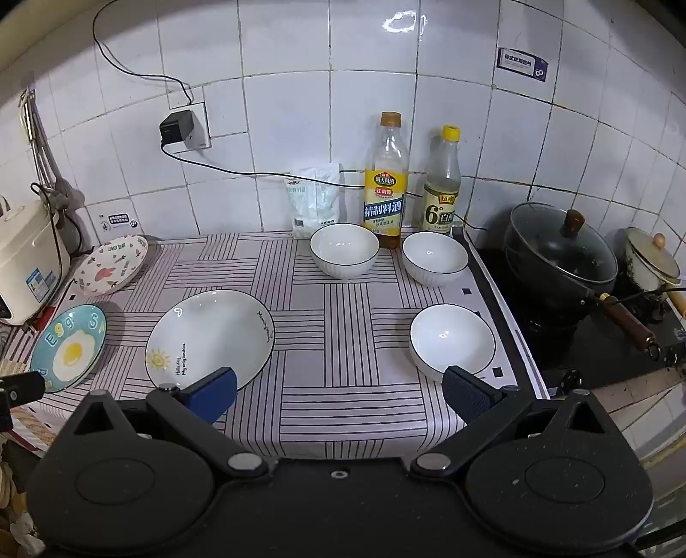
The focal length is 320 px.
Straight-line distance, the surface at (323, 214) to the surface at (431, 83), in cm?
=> 31.6
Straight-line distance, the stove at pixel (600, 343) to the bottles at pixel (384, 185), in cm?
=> 55.6
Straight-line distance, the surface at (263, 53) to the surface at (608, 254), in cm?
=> 73.6
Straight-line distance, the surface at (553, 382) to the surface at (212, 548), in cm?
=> 58.9
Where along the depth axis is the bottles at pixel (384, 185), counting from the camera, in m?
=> 0.520
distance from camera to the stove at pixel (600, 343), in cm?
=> 50.4
